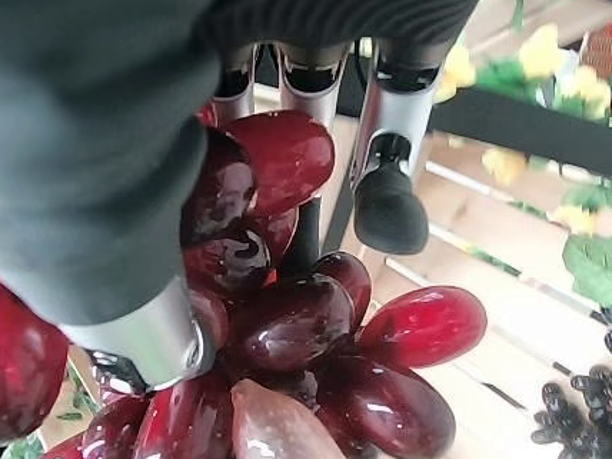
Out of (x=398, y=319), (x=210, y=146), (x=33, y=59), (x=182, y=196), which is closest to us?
(x=33, y=59)

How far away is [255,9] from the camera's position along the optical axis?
0.219 ft

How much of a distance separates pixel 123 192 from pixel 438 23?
6.3 cm

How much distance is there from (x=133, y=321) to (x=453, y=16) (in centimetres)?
7.4

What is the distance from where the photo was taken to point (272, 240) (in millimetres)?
120

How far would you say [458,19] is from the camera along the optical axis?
0.292ft

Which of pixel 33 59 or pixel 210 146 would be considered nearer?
pixel 33 59

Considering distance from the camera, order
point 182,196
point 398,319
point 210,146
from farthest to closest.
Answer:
point 398,319, point 210,146, point 182,196

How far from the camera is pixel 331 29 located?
0.260 ft

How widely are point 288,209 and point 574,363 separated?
529mm

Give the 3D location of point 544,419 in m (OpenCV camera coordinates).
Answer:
(0.275, 0.224, 0.551)

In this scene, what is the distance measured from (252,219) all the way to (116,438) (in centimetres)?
6.2

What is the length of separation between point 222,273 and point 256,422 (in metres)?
0.039

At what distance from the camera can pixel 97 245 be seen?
0.179 ft

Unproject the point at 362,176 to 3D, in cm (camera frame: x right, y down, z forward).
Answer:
(1.6, -1.5, 13.6)

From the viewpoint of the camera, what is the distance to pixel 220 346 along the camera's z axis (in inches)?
4.22

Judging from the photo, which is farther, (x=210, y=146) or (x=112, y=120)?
(x=210, y=146)

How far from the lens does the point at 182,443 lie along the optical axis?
8.7 cm

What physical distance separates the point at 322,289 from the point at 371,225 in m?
0.022

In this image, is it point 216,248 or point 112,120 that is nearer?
point 112,120

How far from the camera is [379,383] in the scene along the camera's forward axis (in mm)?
112

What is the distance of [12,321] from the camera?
0.079 m

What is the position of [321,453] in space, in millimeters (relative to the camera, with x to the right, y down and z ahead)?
(3, 43, 84)
